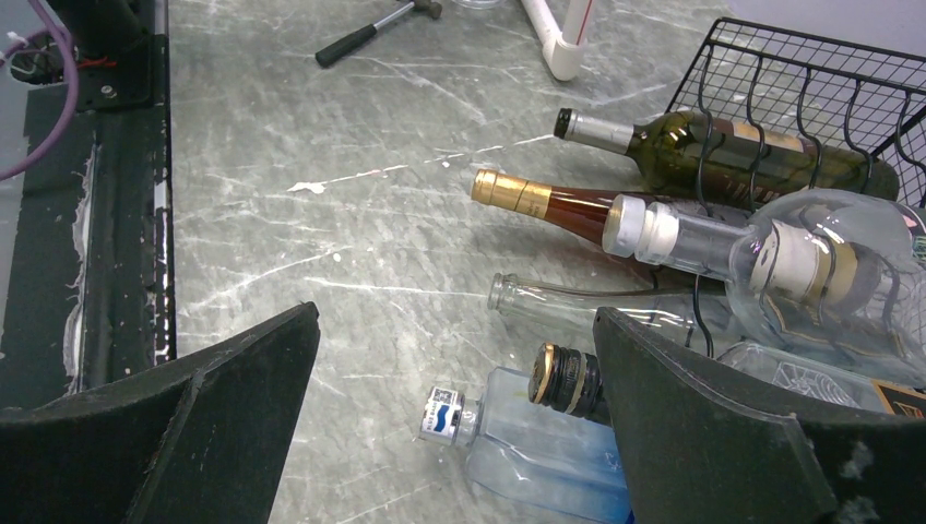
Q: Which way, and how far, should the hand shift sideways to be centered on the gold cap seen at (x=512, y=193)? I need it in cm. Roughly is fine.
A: 4 to the right
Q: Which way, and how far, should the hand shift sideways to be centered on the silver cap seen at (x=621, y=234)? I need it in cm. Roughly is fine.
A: 8 to the right
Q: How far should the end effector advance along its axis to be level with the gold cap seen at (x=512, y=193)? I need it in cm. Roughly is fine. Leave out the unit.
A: 21
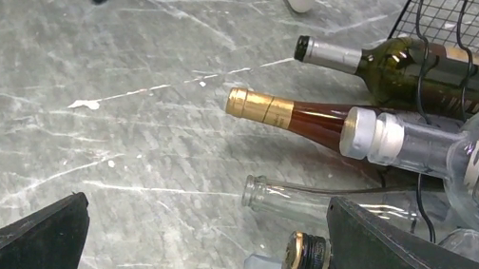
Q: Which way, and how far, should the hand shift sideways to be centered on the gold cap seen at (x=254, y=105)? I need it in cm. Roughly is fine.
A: 4 to the right
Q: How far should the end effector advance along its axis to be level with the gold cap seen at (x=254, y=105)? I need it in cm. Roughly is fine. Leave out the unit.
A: 21
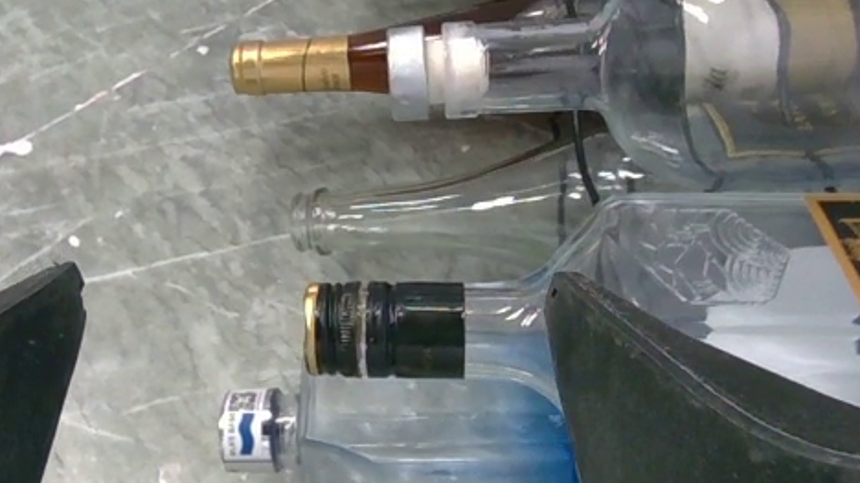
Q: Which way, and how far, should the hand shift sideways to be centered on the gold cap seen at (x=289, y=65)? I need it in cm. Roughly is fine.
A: 2 to the left
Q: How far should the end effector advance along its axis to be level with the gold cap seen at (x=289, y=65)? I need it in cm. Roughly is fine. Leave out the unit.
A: 23
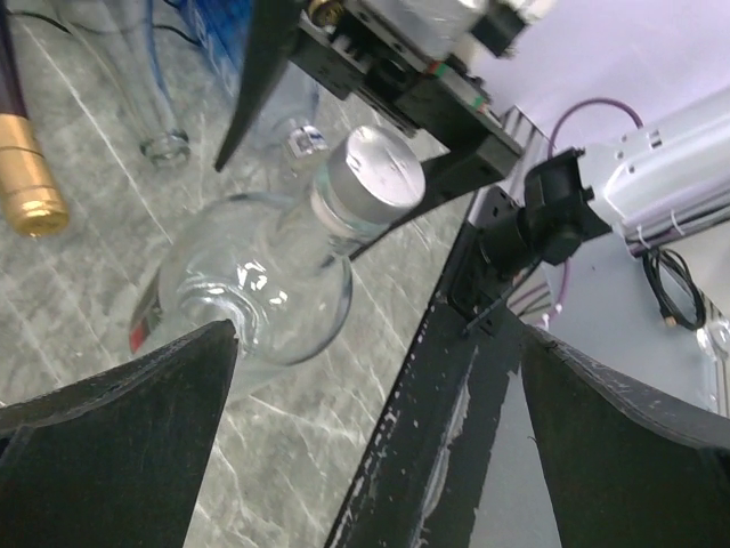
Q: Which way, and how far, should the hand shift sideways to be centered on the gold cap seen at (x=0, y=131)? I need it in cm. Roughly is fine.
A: 21 to the left
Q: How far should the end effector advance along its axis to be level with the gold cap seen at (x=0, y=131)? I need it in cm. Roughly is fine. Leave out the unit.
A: 14
